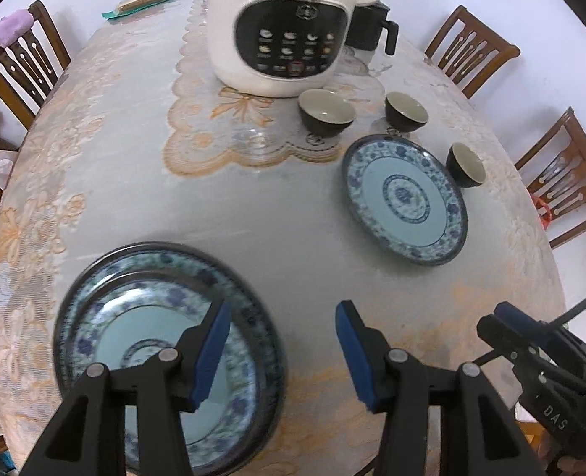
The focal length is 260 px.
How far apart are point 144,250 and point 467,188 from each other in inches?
13.94

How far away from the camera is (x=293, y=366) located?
0.165m

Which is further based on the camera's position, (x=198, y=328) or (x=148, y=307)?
(x=148, y=307)

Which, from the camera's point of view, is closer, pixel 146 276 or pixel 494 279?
pixel 146 276

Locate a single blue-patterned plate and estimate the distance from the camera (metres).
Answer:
(404, 200), 0.233 metres

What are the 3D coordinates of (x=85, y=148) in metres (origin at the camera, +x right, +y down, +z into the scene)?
(-0.229, -0.101, 0.204)

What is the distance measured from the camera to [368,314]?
0.189 metres

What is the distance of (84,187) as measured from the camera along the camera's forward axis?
18.7 centimetres

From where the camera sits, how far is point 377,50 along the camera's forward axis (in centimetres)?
39.3

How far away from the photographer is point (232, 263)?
187mm

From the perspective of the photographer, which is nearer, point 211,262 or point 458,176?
point 211,262

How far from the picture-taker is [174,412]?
5.3 centimetres

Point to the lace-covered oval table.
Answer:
[225,213]

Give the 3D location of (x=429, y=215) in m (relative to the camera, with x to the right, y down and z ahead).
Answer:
(0.136, -0.022, 0.231)

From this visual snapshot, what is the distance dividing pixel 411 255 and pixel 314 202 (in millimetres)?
96

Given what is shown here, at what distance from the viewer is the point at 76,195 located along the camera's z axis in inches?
7.20

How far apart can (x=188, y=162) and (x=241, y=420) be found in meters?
0.212

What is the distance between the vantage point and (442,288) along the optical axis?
0.208 meters

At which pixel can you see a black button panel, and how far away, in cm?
(293, 24), 17.0 cm

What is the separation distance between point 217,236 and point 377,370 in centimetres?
15.6
